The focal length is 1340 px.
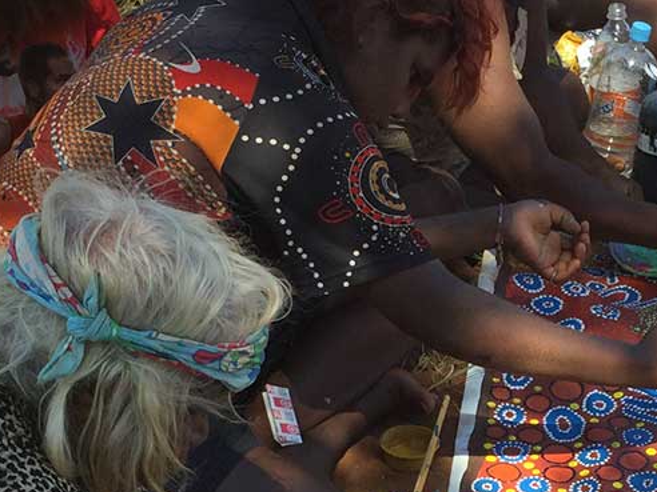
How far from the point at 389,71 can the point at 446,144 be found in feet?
3.91

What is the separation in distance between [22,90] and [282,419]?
48.8 inches

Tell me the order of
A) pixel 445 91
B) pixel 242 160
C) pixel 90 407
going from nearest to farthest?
1. pixel 90 407
2. pixel 242 160
3. pixel 445 91

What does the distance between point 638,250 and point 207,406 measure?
6.91ft

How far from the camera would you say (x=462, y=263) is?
3.82m

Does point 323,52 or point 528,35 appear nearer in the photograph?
point 323,52

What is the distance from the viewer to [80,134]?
7.90 feet

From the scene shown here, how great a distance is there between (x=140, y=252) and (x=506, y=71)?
1.51 m

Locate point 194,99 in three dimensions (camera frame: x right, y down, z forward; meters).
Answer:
(-0.23, -0.25, 2.35)

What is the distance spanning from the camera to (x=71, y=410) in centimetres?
180

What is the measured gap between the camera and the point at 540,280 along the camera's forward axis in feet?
12.4

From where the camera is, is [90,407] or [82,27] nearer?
[90,407]

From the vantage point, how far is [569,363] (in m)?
2.47

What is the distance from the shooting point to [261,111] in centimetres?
234

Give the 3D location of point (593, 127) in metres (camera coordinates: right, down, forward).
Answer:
(0.82, -0.37, 4.10)

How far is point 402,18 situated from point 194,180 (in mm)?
474

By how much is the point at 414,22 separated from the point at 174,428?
95 centimetres

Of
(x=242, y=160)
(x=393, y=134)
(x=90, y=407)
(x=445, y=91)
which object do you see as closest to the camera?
(x=90, y=407)

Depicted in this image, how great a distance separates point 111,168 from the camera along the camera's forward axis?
225cm

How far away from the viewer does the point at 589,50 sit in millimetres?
4283

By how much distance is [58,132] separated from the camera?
2440mm

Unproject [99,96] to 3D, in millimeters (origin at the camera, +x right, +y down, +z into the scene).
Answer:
(-397, -262, 2421)

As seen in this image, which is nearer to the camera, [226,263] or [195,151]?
[226,263]
